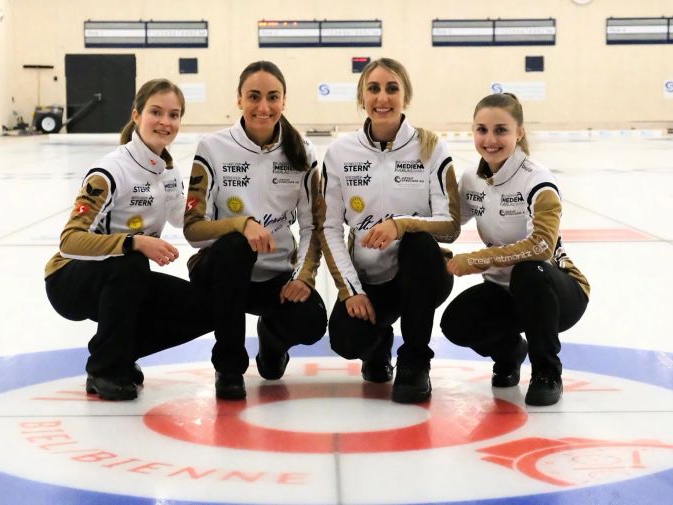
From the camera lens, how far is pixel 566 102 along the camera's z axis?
25.4 meters

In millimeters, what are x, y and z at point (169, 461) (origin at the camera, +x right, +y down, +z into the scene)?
(-390, 488, 2429)

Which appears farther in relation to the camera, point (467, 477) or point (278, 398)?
point (278, 398)

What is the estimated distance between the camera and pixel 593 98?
25395 mm

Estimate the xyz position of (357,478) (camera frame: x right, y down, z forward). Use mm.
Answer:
(47, 502, 2308)

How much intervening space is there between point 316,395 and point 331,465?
674 mm

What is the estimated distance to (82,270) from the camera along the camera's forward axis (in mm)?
3087

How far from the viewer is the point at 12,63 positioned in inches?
970

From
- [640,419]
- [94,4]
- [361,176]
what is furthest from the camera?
[94,4]

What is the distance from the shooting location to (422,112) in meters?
25.3

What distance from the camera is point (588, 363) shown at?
3.44 m

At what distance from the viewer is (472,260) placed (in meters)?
3.07

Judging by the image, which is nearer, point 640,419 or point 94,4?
point 640,419

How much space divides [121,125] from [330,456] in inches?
919

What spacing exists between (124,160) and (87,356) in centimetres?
79

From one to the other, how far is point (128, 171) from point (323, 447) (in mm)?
1153

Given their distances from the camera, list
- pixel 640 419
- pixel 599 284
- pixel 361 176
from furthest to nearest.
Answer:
pixel 599 284 > pixel 361 176 > pixel 640 419

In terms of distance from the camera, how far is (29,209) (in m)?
8.53

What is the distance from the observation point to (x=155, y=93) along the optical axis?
3.23 metres

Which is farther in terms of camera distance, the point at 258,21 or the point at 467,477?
the point at 258,21

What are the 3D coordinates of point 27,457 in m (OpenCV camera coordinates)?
(-0.73, 0.49, 2.47)

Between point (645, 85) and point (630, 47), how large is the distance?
101 centimetres

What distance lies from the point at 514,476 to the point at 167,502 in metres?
0.76
